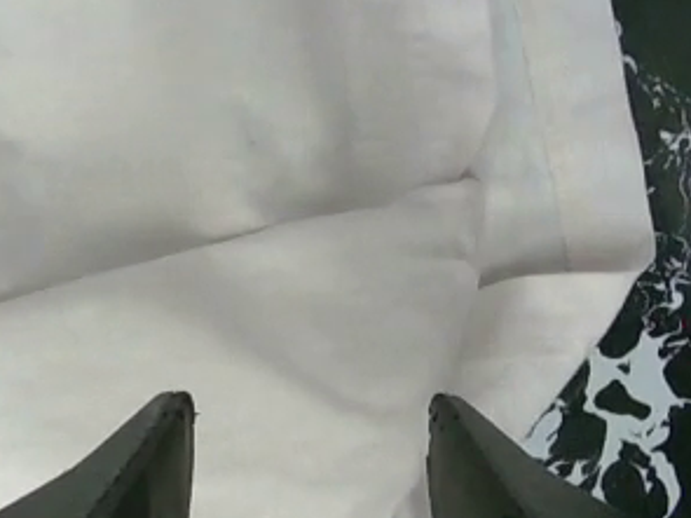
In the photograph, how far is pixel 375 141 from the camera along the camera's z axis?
0.851 feet

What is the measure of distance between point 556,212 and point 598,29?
0.051 metres

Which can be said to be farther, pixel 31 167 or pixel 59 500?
pixel 31 167

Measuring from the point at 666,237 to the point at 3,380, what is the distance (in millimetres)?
193

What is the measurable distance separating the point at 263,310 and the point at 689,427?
13.6 cm

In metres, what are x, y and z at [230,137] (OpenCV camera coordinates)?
(-0.032, -0.034, 0.257)

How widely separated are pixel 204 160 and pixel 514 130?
0.286 feet

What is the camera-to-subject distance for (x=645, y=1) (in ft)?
0.840

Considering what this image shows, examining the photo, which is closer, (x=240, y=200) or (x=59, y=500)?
(x=59, y=500)

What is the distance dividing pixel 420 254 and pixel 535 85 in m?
0.057

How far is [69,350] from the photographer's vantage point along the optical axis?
25.0 centimetres

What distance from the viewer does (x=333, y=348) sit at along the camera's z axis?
0.247 meters

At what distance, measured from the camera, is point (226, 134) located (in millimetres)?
257

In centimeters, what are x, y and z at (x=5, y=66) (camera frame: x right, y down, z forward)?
(-9.3, -5.2, 24.9)

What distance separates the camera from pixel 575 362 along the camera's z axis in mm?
255

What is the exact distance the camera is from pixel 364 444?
9.67 inches

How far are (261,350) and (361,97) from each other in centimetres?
7.5

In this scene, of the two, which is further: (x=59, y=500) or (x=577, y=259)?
(x=577, y=259)

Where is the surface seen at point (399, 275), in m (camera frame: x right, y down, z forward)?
(0.015, 0.005, 0.252)

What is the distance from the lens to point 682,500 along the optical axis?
28.4cm

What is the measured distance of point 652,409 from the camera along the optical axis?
10.95 inches
